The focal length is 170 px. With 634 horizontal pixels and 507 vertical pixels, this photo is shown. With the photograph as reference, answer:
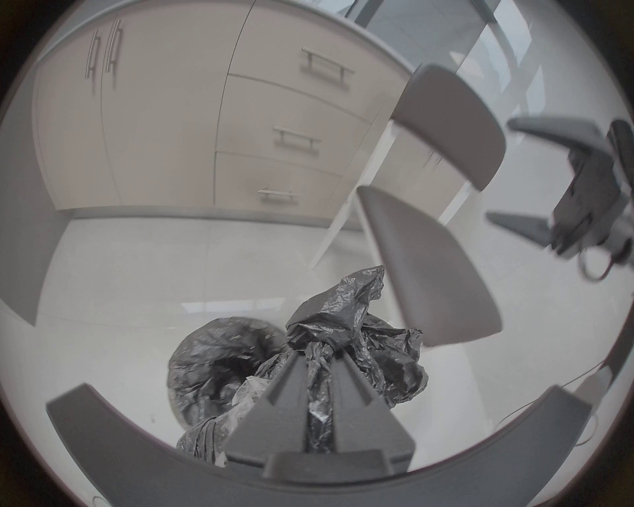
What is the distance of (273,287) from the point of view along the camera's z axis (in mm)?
608

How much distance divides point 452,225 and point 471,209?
0.163 meters

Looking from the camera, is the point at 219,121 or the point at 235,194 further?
the point at 235,194

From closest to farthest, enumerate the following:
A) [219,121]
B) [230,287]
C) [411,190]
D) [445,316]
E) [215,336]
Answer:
[445,316]
[215,336]
[219,121]
[230,287]
[411,190]

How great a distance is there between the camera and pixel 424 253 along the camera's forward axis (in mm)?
264

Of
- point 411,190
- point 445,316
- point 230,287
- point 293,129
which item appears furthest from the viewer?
point 411,190

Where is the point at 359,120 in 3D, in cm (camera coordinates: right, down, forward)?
(13.6, -42.3, 44.7)

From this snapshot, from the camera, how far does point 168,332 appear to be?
371mm

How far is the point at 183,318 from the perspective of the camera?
1.366 ft

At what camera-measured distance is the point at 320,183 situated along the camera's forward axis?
2.054ft

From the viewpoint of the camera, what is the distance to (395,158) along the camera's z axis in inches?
23.48

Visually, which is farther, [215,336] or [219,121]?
[219,121]

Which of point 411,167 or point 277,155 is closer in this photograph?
point 277,155

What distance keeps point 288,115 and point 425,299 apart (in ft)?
1.756

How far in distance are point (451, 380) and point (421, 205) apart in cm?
99.8

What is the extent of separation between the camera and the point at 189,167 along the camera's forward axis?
16.54 inches

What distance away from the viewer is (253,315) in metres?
0.518

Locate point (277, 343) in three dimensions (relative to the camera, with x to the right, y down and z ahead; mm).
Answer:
(-70, 162, 282)

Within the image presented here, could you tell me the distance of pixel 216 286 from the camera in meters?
0.522

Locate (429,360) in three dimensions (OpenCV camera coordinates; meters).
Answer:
(0.548, 0.519, 0.650)

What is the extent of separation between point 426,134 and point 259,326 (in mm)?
533

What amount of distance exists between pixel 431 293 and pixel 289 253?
1.980ft

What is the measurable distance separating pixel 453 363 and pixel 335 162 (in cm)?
117.4
